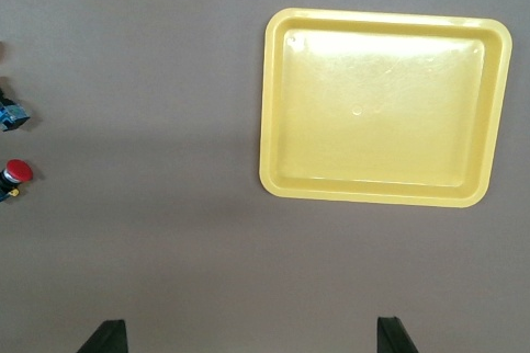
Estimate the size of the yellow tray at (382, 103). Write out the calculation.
Actual size ≈ 33.4 cm
Opposite edges: (262, 101), (500, 114)
Size in pixels = √((500 - 262)² + (114 - 101)²) = 238 px
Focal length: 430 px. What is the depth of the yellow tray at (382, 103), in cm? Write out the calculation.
Distance from the camera = focal length · actual size / size in pixels = 430 · 33.4 / 238 = 60.3 cm
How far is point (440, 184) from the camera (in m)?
0.64
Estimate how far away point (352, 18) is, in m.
0.57
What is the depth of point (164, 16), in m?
0.59
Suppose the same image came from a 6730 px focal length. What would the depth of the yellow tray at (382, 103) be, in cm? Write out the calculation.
Distance from the camera = focal length · actual size / size in pixels = 6730 · 33.4 / 238 = 944.5 cm
